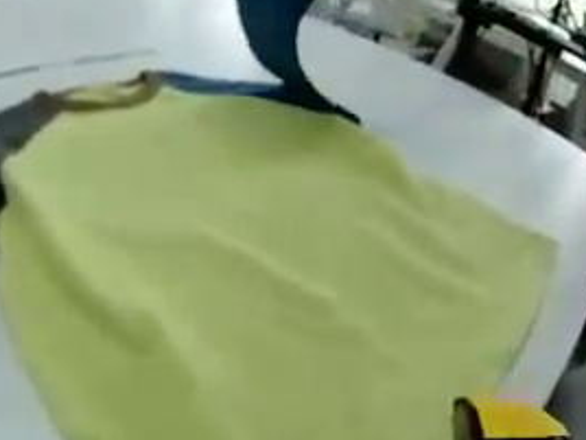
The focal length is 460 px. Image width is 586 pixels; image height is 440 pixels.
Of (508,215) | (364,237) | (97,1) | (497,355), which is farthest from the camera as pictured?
(97,1)

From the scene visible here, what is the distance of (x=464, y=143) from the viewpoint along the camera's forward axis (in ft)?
1.66

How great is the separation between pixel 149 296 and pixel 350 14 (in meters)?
3.58

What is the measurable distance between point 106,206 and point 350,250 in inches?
6.35

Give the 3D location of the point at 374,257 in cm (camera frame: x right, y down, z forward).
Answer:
(5.4, 2.4, 30.2)

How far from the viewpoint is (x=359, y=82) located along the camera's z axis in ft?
1.97

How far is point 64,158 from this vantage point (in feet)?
1.02

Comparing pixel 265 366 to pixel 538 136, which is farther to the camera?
pixel 538 136

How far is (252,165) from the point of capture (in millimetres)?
359

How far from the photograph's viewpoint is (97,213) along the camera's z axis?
0.27m

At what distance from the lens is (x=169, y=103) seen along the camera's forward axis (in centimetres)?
41.6

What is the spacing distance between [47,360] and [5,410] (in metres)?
0.03

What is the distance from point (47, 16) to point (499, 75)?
6.897ft

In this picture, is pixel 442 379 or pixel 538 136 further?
pixel 538 136

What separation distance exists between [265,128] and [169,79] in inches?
5.41

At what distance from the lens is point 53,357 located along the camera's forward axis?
7.56 inches

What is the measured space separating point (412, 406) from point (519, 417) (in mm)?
126

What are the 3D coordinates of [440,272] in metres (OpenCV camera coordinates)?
(0.101, 0.035, 0.303)

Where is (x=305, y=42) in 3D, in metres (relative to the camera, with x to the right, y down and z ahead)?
(0.029, -0.284, 0.717)

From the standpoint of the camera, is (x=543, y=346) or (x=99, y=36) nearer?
(x=543, y=346)

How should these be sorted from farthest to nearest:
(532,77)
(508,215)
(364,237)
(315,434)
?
(532,77), (508,215), (364,237), (315,434)

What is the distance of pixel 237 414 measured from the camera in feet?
0.63

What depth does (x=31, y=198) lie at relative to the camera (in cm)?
26.4
